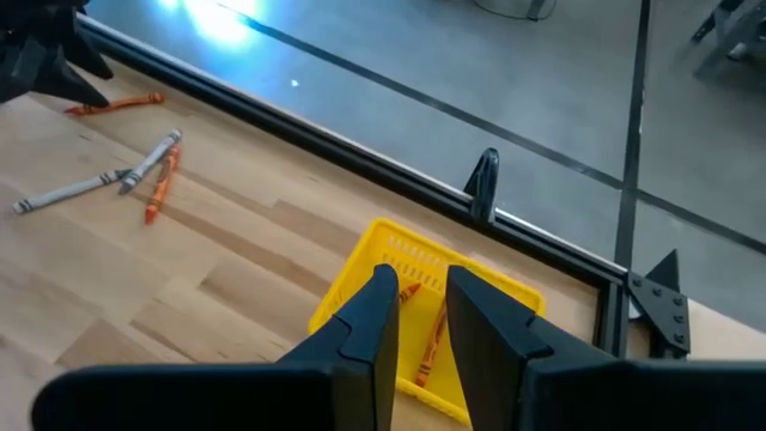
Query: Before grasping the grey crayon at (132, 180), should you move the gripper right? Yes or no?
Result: No
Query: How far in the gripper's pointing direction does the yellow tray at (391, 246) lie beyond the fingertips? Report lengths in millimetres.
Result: 207 mm
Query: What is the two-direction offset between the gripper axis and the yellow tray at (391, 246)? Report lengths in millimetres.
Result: Left by 10 mm, down by 86 mm
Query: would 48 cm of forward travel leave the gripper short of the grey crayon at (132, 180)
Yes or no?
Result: No
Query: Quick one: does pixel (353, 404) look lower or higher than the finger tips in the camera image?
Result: Lower
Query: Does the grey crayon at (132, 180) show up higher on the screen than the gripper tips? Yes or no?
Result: Yes
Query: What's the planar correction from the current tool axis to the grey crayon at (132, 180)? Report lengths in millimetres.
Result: Left by 255 mm, down by 41 mm
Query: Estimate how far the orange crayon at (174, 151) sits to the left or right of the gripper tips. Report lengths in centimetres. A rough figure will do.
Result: Left by 23 cm
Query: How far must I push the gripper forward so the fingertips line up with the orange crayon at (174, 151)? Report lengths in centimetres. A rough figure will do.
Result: 30 cm
